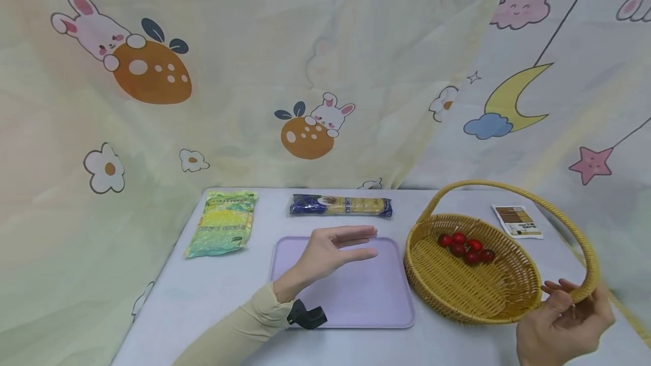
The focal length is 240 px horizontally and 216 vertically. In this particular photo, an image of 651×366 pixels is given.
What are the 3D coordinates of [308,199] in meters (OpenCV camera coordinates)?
(-0.043, 0.051, 0.659)

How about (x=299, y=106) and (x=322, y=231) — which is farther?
(x=299, y=106)

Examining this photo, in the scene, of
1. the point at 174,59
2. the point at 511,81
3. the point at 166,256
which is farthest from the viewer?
the point at 166,256

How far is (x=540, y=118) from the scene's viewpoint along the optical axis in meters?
0.56

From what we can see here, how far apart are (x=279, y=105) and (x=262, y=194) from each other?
0.32 meters

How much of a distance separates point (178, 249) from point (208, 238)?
0.278 ft

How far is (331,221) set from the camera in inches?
25.28

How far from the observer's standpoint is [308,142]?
0.58m

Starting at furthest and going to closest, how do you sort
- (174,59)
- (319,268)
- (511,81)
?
(511,81) > (174,59) > (319,268)

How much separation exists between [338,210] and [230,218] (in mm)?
286

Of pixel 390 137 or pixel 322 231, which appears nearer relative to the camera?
pixel 322 231

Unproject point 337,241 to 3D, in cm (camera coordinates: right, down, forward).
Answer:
(2.4, 11.5, 41.3)

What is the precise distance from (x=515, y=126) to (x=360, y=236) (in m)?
0.49

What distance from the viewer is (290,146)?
60.5 centimetres

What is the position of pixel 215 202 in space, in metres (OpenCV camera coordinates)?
(-0.303, 0.062, 0.664)

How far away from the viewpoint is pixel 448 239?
0.58 metres

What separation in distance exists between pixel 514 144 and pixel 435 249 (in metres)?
0.37

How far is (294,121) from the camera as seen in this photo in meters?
0.55

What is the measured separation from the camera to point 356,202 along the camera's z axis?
2.176ft

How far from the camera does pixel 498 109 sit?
1.775 ft

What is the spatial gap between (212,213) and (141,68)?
382mm

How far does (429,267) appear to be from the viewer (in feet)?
1.80

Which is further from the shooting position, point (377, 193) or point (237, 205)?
point (377, 193)
